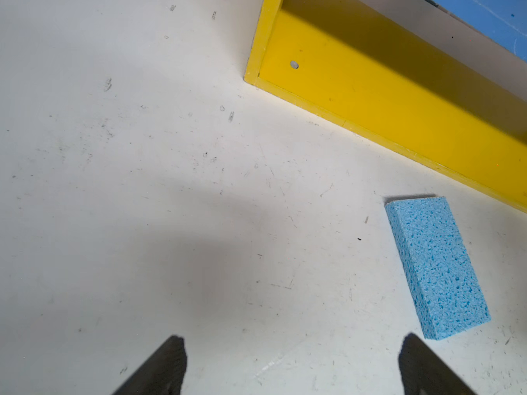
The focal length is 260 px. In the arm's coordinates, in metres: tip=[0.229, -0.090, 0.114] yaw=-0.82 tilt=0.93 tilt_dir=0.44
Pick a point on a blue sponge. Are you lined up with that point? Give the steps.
Blue sponge: at (442, 280)
Where the gripper would land if it went straight down: (235, 331)
Offset right in the image ≈ 0.190 m
Offset up in the image ≈ 0.038 m
Image right, in the arm's axes = (cos(yaw), sin(yaw)) = (cos(-0.82), sin(-0.82)) = (0.682, -0.731)
Image up, in the arm's axes = (-sin(yaw), cos(yaw)) = (0.731, 0.682)
Move = offset right · image right + offset up · image up = 0.190 · (0.682, -0.731) + 0.038 · (0.731, 0.682) = (0.157, -0.113) m
Target = tip + move = (0.229, -0.090) + (0.157, -0.113) = (0.386, -0.203) m
Distance to move = √(0.157² + (-0.113)²) = 0.193 m
Lined up (within 0.02 m)? 0.193 ≥ 0.02, so no
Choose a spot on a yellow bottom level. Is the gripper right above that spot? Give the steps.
Yellow bottom level: at (335, 57)
Where the gripper would land if it went straight down: (235, 331)
Offset right in the image ≈ 0.091 m
Offset up in the image ≈ 0.265 m
Image right, in the arm's axes = (cos(yaw), sin(yaw)) = (cos(-0.82), sin(-0.82)) = (0.682, -0.731)
Image up, in the arm's axes = (-sin(yaw), cos(yaw)) = (0.731, 0.682)
Move = offset right · image right + offset up · image up = 0.091 · (0.682, -0.731) + 0.265 · (0.731, 0.682) = (0.256, 0.114) m
Target = tip + move = (0.229, -0.090) + (0.256, 0.114) = (0.485, 0.024) m
Distance to move = √(0.256² + 0.114²) = 0.280 m
Lined up (within 0.02 m)? 0.280 ≥ 0.02, so no
